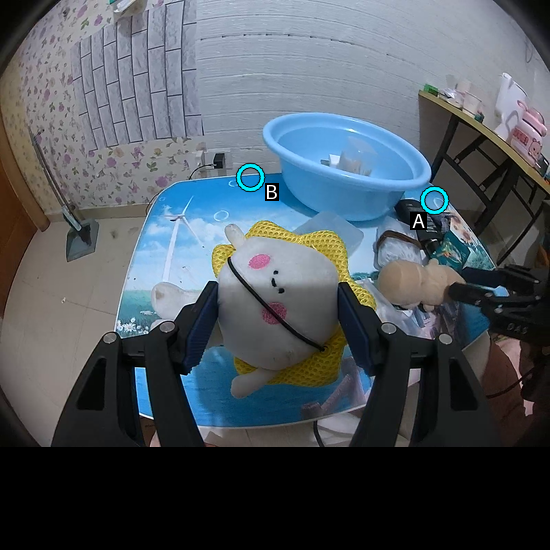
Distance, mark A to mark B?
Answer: ~14.8 in
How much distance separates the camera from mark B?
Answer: ~14.0 in
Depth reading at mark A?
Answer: ~13.7 in
